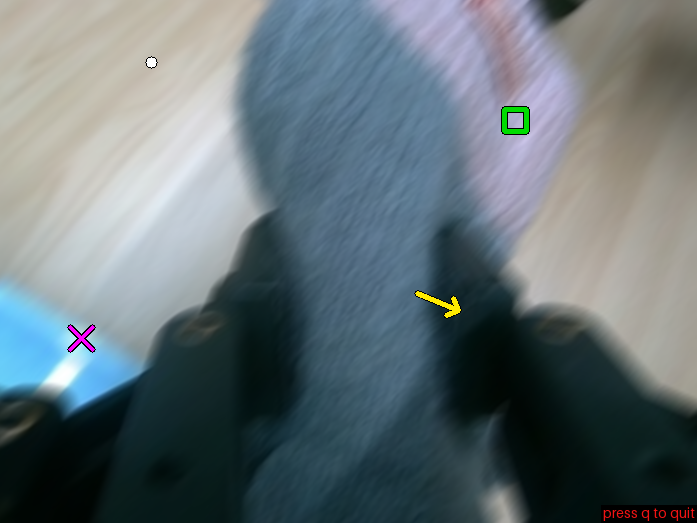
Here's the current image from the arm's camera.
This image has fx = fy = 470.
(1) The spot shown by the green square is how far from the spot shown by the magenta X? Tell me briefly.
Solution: Around 20.0cm, point to point.
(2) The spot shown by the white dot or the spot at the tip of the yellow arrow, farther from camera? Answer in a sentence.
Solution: The spot shown by the white dot is more distant.
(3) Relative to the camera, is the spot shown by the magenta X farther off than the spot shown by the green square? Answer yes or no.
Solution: Yes.
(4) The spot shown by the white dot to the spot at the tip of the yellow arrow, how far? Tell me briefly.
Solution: Best guess: 26.2cm.
